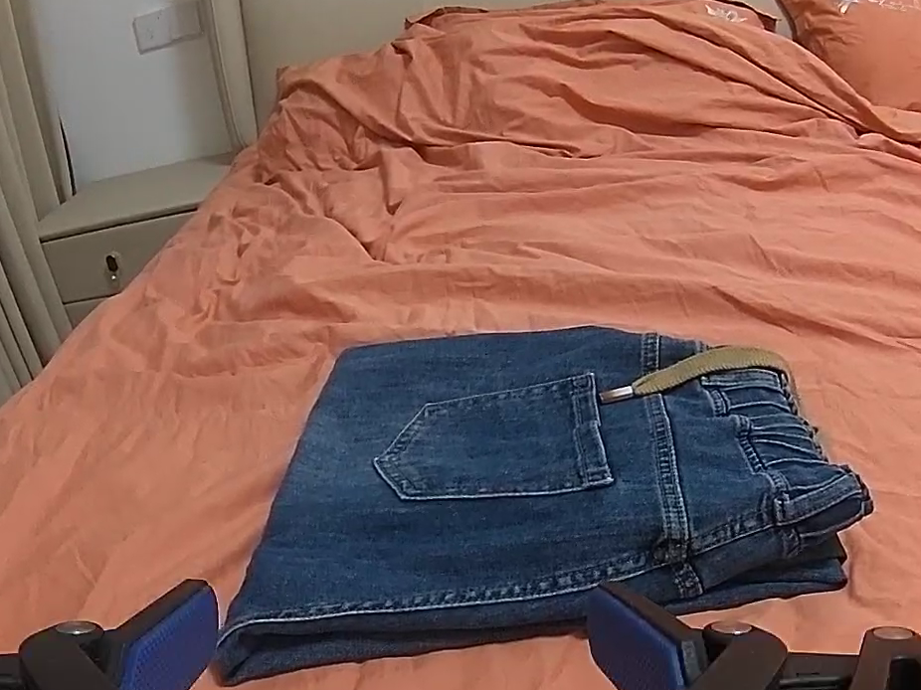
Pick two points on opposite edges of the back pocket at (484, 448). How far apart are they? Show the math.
Actual span ≈ 12.9 cm
Edges: (376, 469), (598, 428)
Span in the image = √((598 - 376)² + (469 - 428)²) = 226 px
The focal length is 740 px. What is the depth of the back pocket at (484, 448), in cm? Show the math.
Depth = focal length · actual span / span in the image = 740 · 12.9 / 226 = 42.2 cm
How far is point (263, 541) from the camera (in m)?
0.395
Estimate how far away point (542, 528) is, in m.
0.348
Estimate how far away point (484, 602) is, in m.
0.326
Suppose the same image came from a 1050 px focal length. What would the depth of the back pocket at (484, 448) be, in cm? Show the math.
Depth = focal length · actual span / span in the image = 1050 · 12.9 / 226 = 59.9 cm
